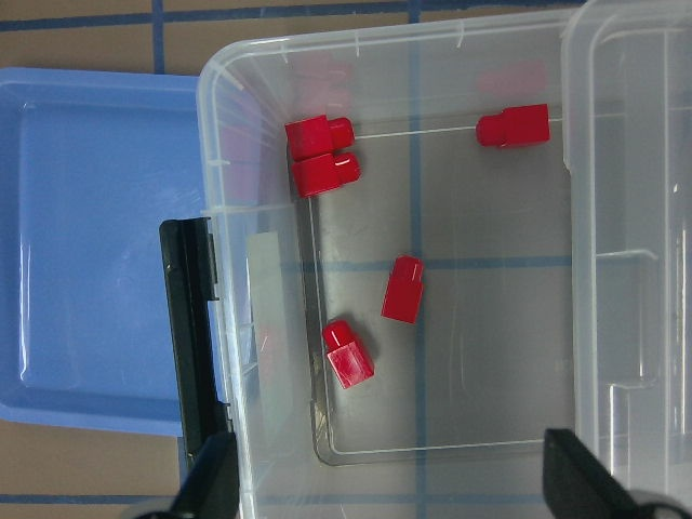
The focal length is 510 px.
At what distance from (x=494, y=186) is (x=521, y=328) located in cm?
14.0

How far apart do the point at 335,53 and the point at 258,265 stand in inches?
6.06

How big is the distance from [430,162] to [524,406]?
0.848ft

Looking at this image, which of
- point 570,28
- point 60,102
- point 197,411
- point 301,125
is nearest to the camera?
point 570,28

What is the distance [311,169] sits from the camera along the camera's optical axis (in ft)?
1.471

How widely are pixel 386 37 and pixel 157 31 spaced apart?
28.7 centimetres

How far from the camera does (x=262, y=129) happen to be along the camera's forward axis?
1.295 ft

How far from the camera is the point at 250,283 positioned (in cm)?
34.8

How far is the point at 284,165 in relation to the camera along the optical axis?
45.7 cm

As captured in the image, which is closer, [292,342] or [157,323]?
[292,342]

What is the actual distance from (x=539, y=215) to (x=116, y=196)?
410 millimetres

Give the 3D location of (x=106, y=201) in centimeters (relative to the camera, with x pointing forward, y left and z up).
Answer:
(50.1, 24.6, 5.7)

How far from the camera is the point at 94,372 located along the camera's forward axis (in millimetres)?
523

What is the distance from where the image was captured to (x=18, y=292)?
51.5 cm

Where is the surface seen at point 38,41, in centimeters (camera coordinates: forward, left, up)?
(48.4, 30.5, 20.9)

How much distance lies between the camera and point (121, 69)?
48.4 centimetres

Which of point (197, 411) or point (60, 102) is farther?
point (60, 102)

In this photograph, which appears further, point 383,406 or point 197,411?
point 383,406

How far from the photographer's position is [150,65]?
1.583 ft

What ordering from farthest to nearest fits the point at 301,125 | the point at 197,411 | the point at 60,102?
1. the point at 60,102
2. the point at 301,125
3. the point at 197,411

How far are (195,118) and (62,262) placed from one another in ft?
0.657

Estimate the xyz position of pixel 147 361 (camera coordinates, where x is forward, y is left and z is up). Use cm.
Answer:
(51.9, 21.3, -10.6)

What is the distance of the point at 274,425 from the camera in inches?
14.94
